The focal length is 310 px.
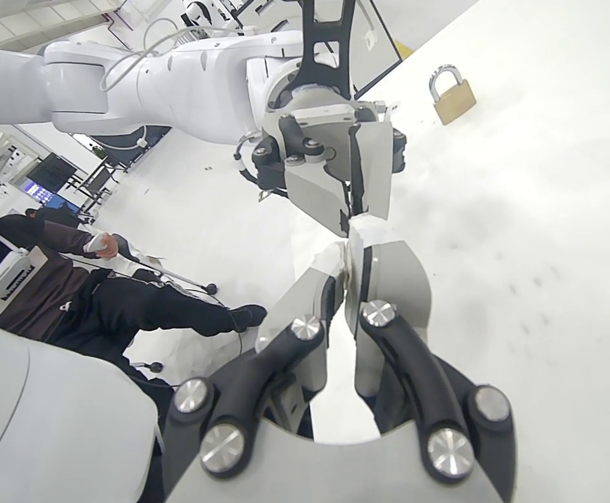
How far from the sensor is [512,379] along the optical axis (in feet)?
0.60

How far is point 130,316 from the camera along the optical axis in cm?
115.0

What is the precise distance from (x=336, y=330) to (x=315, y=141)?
0.633ft

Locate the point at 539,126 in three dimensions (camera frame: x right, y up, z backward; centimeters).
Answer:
(22.5, 11.8, -26.6)

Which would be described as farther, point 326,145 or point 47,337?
point 47,337

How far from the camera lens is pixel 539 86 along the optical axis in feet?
0.95

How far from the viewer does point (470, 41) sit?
16.54 inches

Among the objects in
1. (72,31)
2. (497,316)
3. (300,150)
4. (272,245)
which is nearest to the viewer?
(300,150)

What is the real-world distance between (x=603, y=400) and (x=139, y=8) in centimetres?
692.1

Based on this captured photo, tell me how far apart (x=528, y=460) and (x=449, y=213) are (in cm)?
19.9

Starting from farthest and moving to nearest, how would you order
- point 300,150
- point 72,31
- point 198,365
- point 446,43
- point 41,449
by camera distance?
point 72,31 → point 198,365 → point 446,43 → point 41,449 → point 300,150

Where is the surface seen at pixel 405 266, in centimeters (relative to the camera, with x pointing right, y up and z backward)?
(3.2, -0.4, -9.2)

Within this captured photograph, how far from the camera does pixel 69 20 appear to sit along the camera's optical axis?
4.61m

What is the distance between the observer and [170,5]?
487.4cm

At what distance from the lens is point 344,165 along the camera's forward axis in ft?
0.60

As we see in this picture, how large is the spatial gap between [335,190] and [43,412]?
0.42 meters

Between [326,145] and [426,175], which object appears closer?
[326,145]

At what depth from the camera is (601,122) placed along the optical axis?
22.8cm

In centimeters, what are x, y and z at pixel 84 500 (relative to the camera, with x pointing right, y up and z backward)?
(-24.9, -28.1, -34.9)

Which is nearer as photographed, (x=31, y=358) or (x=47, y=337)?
(x=31, y=358)

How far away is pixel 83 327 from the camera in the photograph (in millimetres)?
1123

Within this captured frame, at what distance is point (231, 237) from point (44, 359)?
5.609ft

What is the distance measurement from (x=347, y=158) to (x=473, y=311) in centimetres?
14.9
